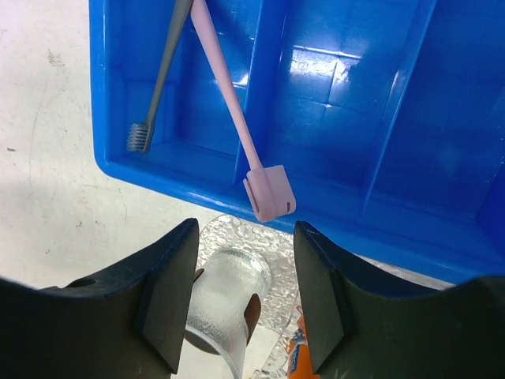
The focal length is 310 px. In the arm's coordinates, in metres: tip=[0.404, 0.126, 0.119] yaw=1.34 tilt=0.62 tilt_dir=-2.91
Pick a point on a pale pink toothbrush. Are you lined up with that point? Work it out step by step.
Pale pink toothbrush: at (229, 103)
Going straight down, the gripper lands at: (256, 212)
Error right in the picture ≈ -0.027 m
Error up in the picture ≈ 0.054 m
Picture right, in the arm's axes = (cos(yaw), sin(yaw)) = (cos(1.34), sin(1.34)) = (0.229, 0.973)
Picture up, in the arm's axes = (-sin(yaw), cos(yaw)) = (-0.973, 0.229)
Move = error right × picture right + error up × picture up = -0.027 × (0.229, 0.973) + 0.054 × (-0.973, 0.229) = (-0.059, -0.014) m
Goal = tip + move = (0.404, 0.126) + (-0.059, -0.014) = (0.345, 0.112) m
Distance to move = √((-0.059)² + (-0.014)²) = 0.061 m
Lined up (within 0.02 m)? 0.061 ≥ 0.02, so no
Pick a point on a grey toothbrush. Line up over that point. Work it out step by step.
Grey toothbrush: at (158, 83)
Going straight down, the gripper lands at: (256, 212)
Error right in the picture ≈ -0.087 m
Error up in the picture ≈ 0.066 m
Picture right, in the arm's axes = (cos(yaw), sin(yaw)) = (cos(1.34), sin(1.34)) = (0.229, 0.973)
Picture up, in the arm's axes = (-sin(yaw), cos(yaw)) = (-0.973, 0.229)
Move = error right × picture right + error up × picture up = -0.087 × (0.229, 0.973) + 0.066 × (-0.973, 0.229) = (-0.084, -0.070) m
Goal = tip + move = (0.404, 0.126) + (-0.084, -0.070) = (0.320, 0.056) m
Distance to move = √((-0.084)² + (-0.070)²) = 0.109 m
Lined up before the move (within 0.02 m)? 0.109 ≥ 0.02, so no
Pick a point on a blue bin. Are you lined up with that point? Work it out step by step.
Blue bin: at (355, 110)
Going straight down, the gripper lands at: (256, 212)
Error right in the picture ≈ 0.045 m
Error up in the picture ≈ 0.048 m
Picture right, in the arm's axes = (cos(yaw), sin(yaw)) = (cos(1.34), sin(1.34)) = (0.229, 0.973)
Picture up, in the arm's axes = (-sin(yaw), cos(yaw)) = (-0.973, 0.229)
Move = error right × picture right + error up × picture up = 0.045 × (0.229, 0.973) + 0.048 × (-0.973, 0.229) = (-0.036, 0.055) m
Goal = tip + move = (0.404, 0.126) + (-0.036, 0.055) = (0.368, 0.181) m
Distance to move = √((-0.036)² + 0.055²) = 0.066 m
Lined up (within 0.02 m)? 0.066 ≥ 0.02, so no
